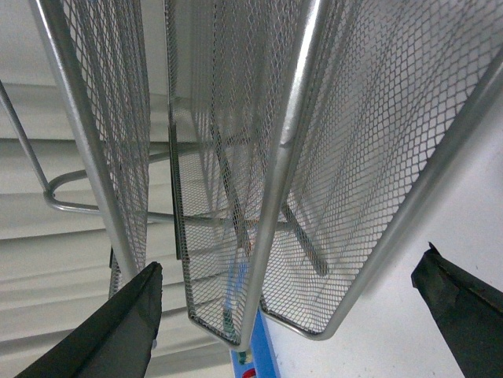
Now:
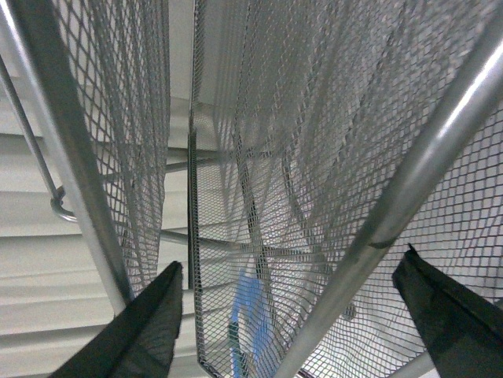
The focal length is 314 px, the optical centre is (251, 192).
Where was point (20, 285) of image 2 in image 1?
[19, 288]
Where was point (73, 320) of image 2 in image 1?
[73, 320]
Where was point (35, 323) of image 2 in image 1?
[36, 326]
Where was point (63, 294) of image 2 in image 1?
[61, 295]
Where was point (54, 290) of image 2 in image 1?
[53, 292]
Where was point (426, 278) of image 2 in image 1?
on the gripper
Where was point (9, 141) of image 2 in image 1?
[0, 144]
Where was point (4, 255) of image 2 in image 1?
[2, 258]
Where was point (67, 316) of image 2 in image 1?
[67, 317]
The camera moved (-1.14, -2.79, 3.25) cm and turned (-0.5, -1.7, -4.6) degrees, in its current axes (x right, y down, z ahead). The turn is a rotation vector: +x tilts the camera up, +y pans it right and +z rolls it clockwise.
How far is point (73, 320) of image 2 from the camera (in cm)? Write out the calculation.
Match in image 1: (73, 320)
Lens distortion: small
Corrected for the turn = (73, 320) rotated by (0.5, 1.7, 4.6) degrees = (76, 301)
Parallax in y = 301 - 320 = -19 px
Pixels from centre = 301 - 192 = 109 px
Depth = (focal length * move down - pixels from centre * move ahead) / parallax = (314 * (-2.79) - 109 * 3.25) / (-19) = (-876.06 - 354.25) / (-19) = -1230.31 / (-19) = 64.8 cm
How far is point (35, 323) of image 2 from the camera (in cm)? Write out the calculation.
Match in image 1: (36, 326)
Lens distortion: small
Corrected for the turn = (36, 326) rotated by (0.5, 1.7, 4.6) degrees = (40, 303)
Parallax in y = 303 - 323 = -20 px
Pixels from centre = 303 - 192 = 111 px
Depth = (focal length * move down - pixels from centre * move ahead) / parallax = (314 * (-2.79) - 111 * 3.25) / (-20) = (-876.06 - 360.75) / (-20) = -1236.81 / (-20) = 61.8 cm
